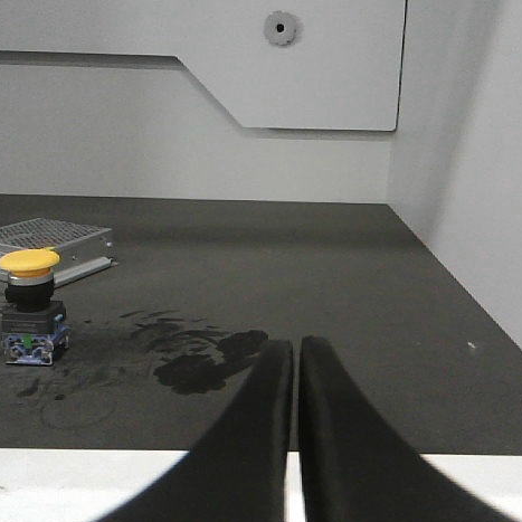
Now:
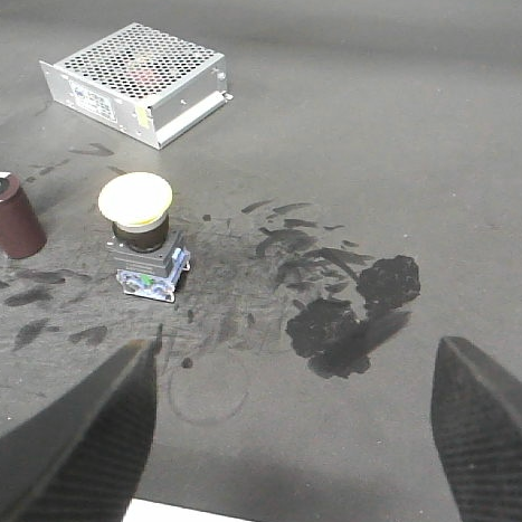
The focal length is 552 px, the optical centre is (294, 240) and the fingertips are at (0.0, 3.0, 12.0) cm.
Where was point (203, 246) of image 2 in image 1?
[83, 336]
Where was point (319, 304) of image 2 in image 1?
[183, 358]
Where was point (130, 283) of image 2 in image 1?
[13, 350]
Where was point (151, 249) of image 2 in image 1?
[36, 309]
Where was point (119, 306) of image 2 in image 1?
out of view
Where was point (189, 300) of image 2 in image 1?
[66, 363]
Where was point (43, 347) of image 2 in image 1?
out of view
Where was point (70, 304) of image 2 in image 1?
out of view
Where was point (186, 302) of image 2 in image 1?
[63, 365]
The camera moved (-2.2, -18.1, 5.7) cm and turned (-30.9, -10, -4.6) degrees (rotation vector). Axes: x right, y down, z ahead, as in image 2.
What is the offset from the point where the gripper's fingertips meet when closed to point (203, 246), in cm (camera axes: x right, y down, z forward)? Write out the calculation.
In image 1: (83, 336)
Lens distortion: small
With the camera's turn undone = (83, 336) rotated by (30.9, 10, 4.6) degrees = (185, 16)
Disparity in y = 16 - 246 = -230 px
Pixels from centre = 16 - 240 = -224 px
Depth = (focal length · move down - pixels from centre · move ahead) / disparity = (552 · (-18.1) - (-224) · 5.7) / (-230) = (-9991.2 - (-1276.8)) / (-230) = -8714.4 / (-230) = 37.9 cm
Right of the camera = (x - centre x) · depth / focal length = (203 - 294) · 37.9 / 552 = -6.2 cm
Down from the camera = (y - centre y) · depth / focal length = (246 - 240) · 37.9 / 552 = 0.4 cm
From the fingertips = (right, down, depth) - fingertips = (-6.2, 0.4, 37.9) - (0.0, 3.0, 12.0) = (-6.2, -2.6, 25.9) cm
Between the fingers? no
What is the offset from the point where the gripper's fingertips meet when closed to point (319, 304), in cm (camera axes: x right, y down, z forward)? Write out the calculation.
In image 1: (183, 358)
Lens distortion: small
With the camera's turn undone = (183, 358) rotated by (30.9, 10, 4.6) degrees = (284, 46)
Disparity in y = 46 - 304 = -258 px
Pixels from centre = 46 - 240 = -194 px
Depth = (focal length · move down - pixels from centre · move ahead) / disparity = (552 · (-18.1) - (-194) · 5.7) / (-258) = (-9991.2 - (-1105.8)) / (-258) = -8885.4 / (-258) = 34.4 cm
Right of the camera = (x - centre x) · depth / focal length = (319 - 294) · 34.4 / 552 = 1.6 cm
Down from the camera = (y - centre y) · depth / focal length = (304 - 240) · 34.4 / 552 = 4.0 cm
From the fingertips = (right, down, depth) - fingertips = (1.6, 4.0, 34.4) - (0.0, 3.0, 12.0) = (1.6, 1.0, 22.4) cm
Between the fingers? no
